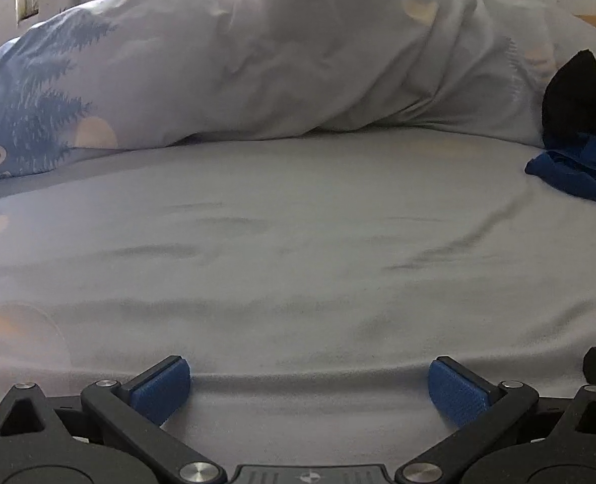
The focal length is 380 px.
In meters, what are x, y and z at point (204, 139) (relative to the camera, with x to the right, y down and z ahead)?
(-0.132, -0.146, 0.504)

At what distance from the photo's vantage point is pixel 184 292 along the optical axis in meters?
0.186

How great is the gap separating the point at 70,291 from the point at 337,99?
1.413 feet

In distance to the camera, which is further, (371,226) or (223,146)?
(223,146)

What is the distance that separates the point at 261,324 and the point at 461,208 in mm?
199

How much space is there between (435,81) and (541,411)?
1.867 ft

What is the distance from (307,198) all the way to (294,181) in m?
0.047

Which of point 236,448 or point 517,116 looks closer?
point 236,448

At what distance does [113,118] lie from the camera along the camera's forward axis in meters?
0.465

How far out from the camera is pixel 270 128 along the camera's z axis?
0.498 meters

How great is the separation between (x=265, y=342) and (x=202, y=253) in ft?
0.297

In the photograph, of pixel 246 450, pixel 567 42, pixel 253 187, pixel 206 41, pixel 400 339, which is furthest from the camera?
pixel 567 42

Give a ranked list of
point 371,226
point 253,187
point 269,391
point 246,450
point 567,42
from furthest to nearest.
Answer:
1. point 567,42
2. point 253,187
3. point 371,226
4. point 269,391
5. point 246,450

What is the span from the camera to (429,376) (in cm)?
12.4

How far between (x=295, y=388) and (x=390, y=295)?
0.072 meters

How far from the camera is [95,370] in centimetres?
13.5

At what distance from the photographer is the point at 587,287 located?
17.2cm

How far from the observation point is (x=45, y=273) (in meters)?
0.214

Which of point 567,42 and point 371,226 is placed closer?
point 371,226

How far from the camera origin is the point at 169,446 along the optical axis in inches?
2.52

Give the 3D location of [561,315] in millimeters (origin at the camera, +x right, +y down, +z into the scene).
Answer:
(133, 35, 153)

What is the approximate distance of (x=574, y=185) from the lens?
0.324 meters

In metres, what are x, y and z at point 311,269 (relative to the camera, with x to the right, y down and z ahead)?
(0.007, 0.014, 0.199)
